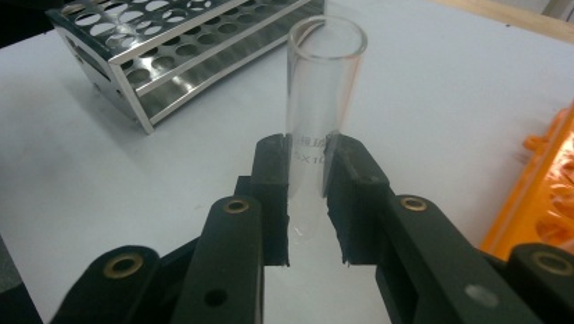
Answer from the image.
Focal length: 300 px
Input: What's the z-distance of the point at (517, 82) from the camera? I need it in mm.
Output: approximately 284 mm
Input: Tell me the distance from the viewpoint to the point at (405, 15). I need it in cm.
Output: approximately 36.6 cm
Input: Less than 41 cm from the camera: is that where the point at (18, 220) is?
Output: yes
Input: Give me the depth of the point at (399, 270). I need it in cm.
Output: approximately 7.0 cm
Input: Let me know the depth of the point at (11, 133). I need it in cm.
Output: approximately 25.8 cm
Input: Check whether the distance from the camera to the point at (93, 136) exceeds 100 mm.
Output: yes
